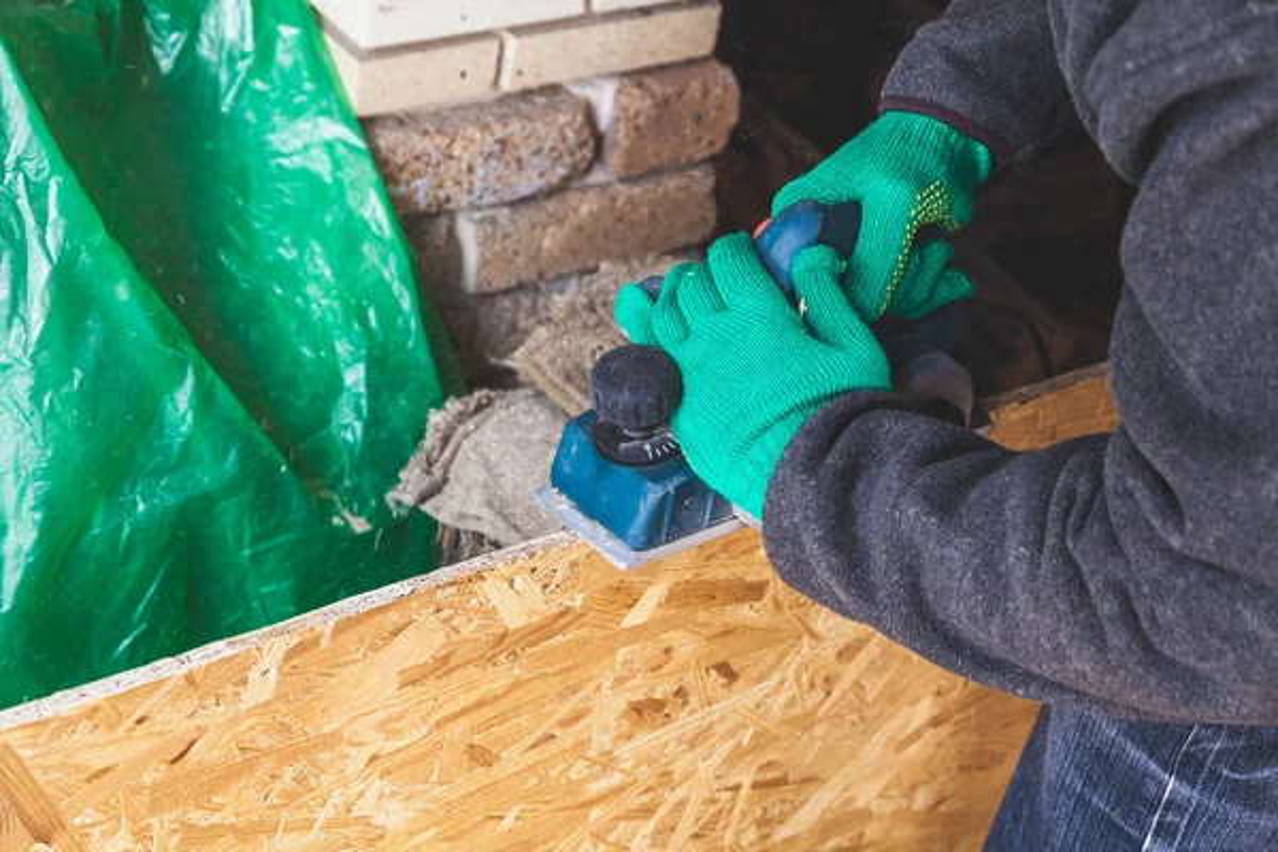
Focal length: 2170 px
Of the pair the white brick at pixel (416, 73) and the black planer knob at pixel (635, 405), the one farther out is the white brick.
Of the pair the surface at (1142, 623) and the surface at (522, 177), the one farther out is the surface at (522, 177).
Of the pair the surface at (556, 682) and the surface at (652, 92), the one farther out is the surface at (652, 92).
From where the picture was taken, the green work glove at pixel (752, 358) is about 1.3 m away.
